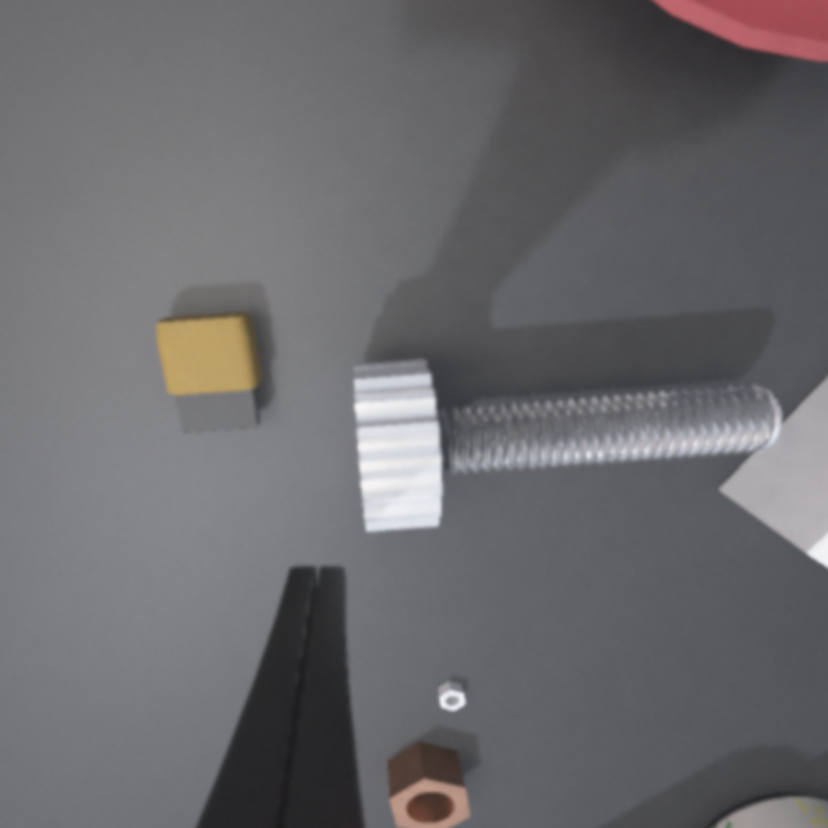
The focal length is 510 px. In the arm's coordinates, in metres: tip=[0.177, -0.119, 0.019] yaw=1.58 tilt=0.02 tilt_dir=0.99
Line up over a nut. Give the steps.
Nut: at (449, 699)
Going straight down, the gripper lands at: (329, 469)
Gap right in the picture ≈ 0.049 m
Gap up in the picture ≈ -0.106 m
Picture right, in the arm's axes = (cos(yaw), sin(yaw)) = (cos(1.58), sin(1.58)) = (-0.009, 1.000)
Picture up, in the arm's axes = (-sin(yaw), cos(yaw)) = (-1.000, -0.009)
Move = gap right × picture right + gap up × picture up = 0.049 × (-0.009, 1.000) + (-0.106) × (-1.000, -0.009) = (0.106, 0.050) m
New position = tip + move = (0.177, -0.119) + (0.106, 0.050) = (0.283, -0.069) m
Length of the move = √(0.106² + 0.050²) = 0.117 m
Lined up already (within 0.02 m)? 0.117 ≥ 0.02, so no
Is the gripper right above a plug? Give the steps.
Plug: at (210, 369)
Going straight down, the gripper lands at: (329, 469)
Gap right in the picture ≈ -0.033 m
Gap up in the picture ≈ 0.039 m
Picture right, in the arm's axes = (cos(yaw), sin(yaw)) = (cos(1.58), sin(1.58)) = (-0.009, 1.000)
Picture up, in the arm's axes = (-sin(yaw), cos(yaw)) = (-1.000, -0.009)
Move = gap right × picture right + gap up × picture up = -0.033 × (-0.009, 1.000) + 0.039 × (-1.000, -0.009) = (-0.039, -0.033) m
New position = tip + move = (0.177, -0.119) + (-0.039, -0.033) = (0.138, -0.152) m
Length of the move = √((-0.039)² + (-0.033)²) = 0.051 m
Lined up (within 0.02 m)? 0.051 ≥ 0.02, so no
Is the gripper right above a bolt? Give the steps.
Bolt: at (531, 434)
Going straight down, the gripper lands at: (329, 469)
Gap right in the picture ≈ 0.057 m
Gap up in the picture ≈ 0.025 m
Picture right, in the arm's axes = (cos(yaw), sin(yaw)) = (cos(1.58), sin(1.58)) = (-0.009, 1.000)
Picture up, in the arm's axes = (-sin(yaw), cos(yaw)) = (-1.000, -0.009)
Move = gap right × picture right + gap up × picture up = 0.057 × (-0.009, 1.000) + 0.025 × (-1.000, -0.009) = (-0.026, 0.057) m
New position = tip + move = (0.177, -0.119) + (-0.026, 0.057) = (0.151, -0.062) m
Length of the move = √((-0.026)² + 0.057²) = 0.063 m
Lined up (within 0.02 m)? 0.063 ≥ 0.02, so no
